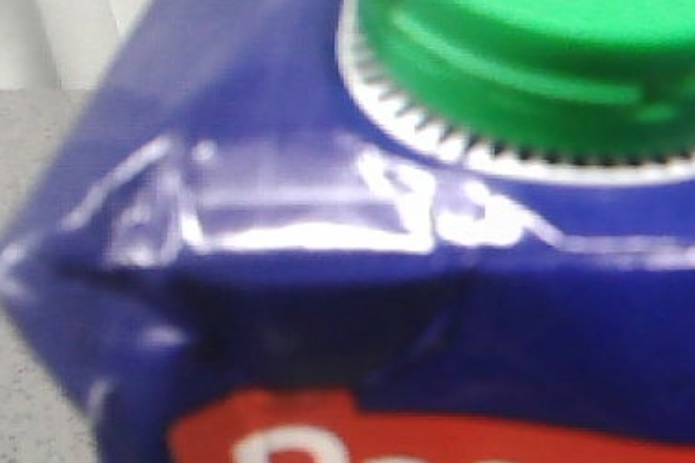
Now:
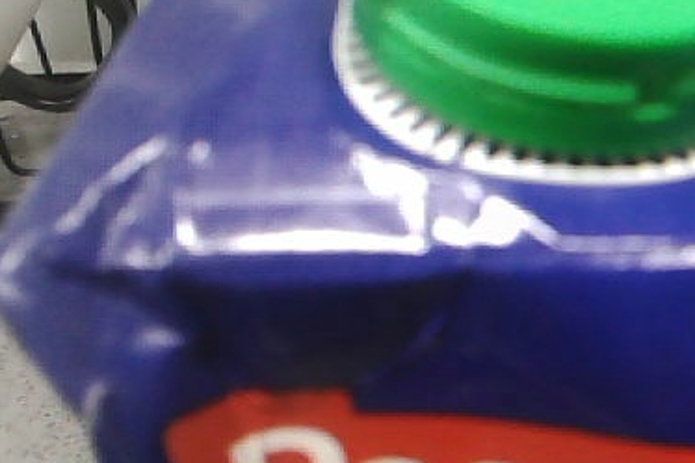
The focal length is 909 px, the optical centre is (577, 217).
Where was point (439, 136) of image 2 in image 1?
moved
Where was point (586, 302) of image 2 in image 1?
moved
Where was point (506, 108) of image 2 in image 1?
moved
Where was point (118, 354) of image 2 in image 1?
on the gripper
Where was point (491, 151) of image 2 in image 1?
moved
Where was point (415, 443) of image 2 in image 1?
moved
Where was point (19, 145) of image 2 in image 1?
hidden
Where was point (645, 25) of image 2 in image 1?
moved
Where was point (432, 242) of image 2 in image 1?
moved
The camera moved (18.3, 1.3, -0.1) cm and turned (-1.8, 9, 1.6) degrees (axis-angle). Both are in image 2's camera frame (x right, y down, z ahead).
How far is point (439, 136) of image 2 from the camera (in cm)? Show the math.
Match in image 1: it moved, so can't triangulate
Depth by eye ≈ 5.4 cm
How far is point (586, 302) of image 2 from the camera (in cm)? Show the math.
Match in image 1: it moved, so can't triangulate
Depth by eye ≈ 5.0 cm
